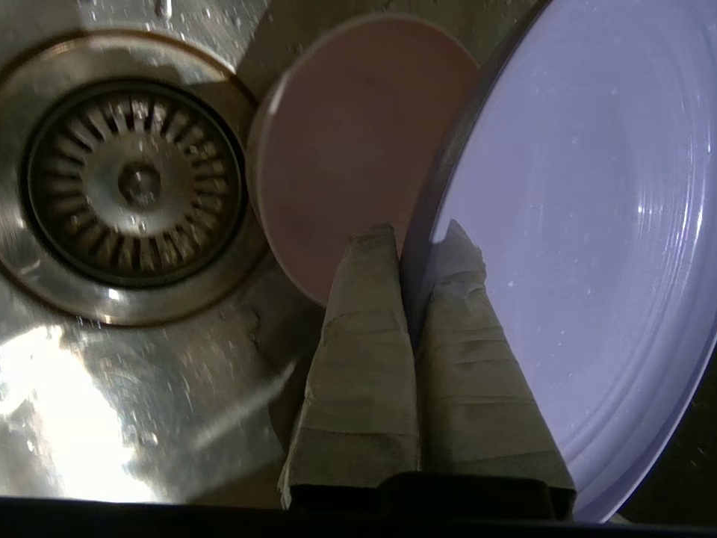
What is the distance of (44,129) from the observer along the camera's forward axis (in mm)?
183

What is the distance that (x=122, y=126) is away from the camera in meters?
0.196

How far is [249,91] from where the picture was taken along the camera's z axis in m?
0.231

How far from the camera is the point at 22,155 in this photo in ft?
0.598

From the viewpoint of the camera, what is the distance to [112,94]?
191 millimetres

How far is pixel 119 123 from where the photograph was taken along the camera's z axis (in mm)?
193

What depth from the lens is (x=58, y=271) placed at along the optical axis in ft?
0.665

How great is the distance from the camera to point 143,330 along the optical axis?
23.4 centimetres
